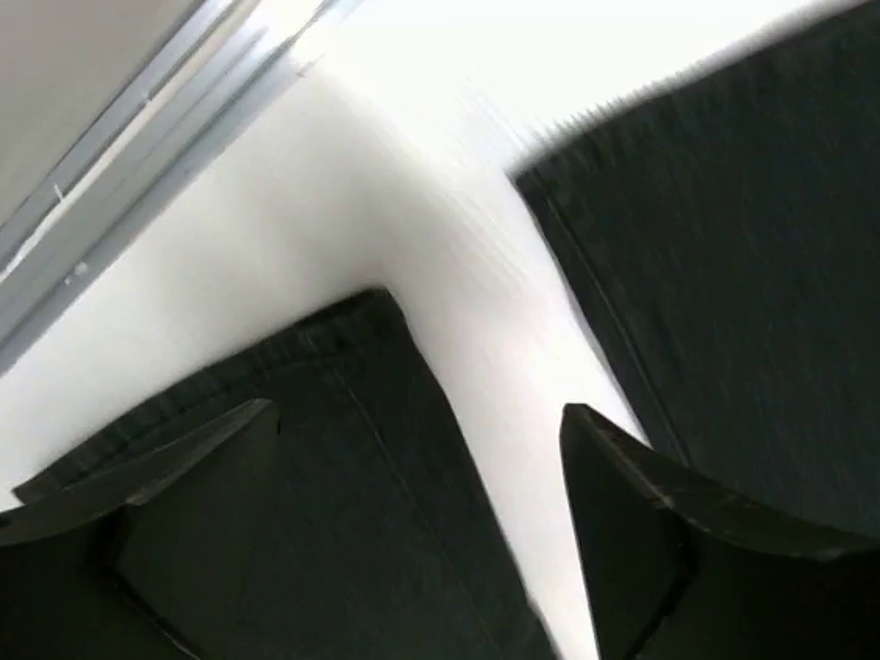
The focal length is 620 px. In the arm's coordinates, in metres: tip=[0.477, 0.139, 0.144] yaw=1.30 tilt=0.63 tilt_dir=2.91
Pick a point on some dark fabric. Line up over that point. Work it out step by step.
Dark fabric: at (747, 230)
Where the gripper would land: (438, 309)
Offset right in the image ≈ 0.127 m
Offset up in the image ≈ 0.037 m
Image right, in the arm's axes = (cos(yaw), sin(yaw)) = (cos(1.30), sin(1.30)) = (0.267, 0.964)
Image up, in the arm's axes = (-sin(yaw), cos(yaw)) = (-0.964, 0.267)
Move = offset right × image right + offset up × image up = 0.127 × (0.267, 0.964) + 0.037 × (-0.964, 0.267) = (-0.002, 0.132) m
Goal = tip + move = (0.477, 0.139) + (-0.002, 0.132) = (0.475, 0.271) m
Distance to move = √((-0.002)² + 0.132²) = 0.132 m
Lined up already (within 0.02 m)? 0.132 ≥ 0.02, so no
